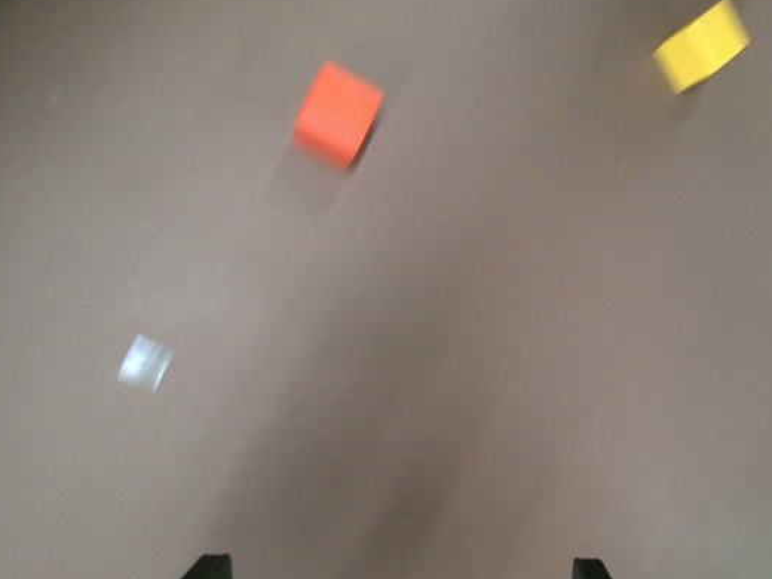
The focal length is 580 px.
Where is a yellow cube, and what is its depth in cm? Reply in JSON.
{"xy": [701, 45], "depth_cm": 54.2}
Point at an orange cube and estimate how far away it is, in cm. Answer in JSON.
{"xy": [336, 113], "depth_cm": 43.7}
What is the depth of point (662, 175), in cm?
58.5
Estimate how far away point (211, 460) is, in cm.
45.8
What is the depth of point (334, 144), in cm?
44.3
